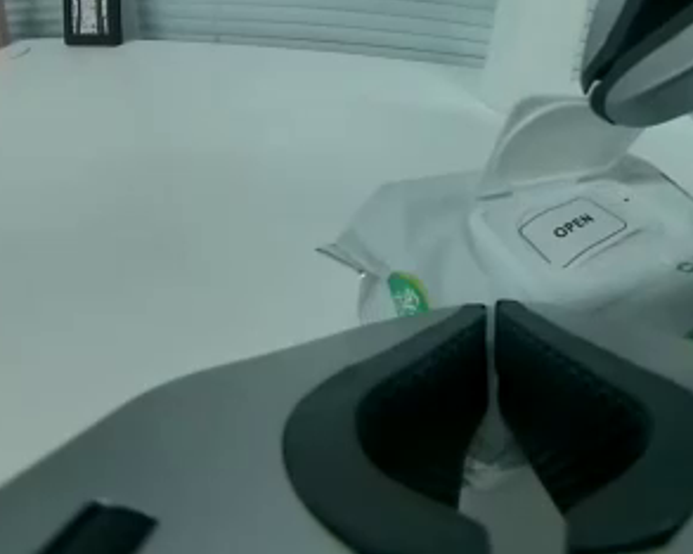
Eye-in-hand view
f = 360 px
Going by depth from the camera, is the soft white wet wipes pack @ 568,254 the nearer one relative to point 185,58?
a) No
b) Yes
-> b
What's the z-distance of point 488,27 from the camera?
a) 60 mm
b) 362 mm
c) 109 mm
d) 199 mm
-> b
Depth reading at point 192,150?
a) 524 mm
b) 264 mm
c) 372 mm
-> b
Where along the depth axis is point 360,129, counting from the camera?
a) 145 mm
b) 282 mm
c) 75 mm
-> b
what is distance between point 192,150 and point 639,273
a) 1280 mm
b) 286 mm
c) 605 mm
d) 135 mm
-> b
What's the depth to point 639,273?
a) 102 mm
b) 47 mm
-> a
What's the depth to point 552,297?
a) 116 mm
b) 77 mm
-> a
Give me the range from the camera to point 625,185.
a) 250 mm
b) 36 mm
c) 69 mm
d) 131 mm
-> d
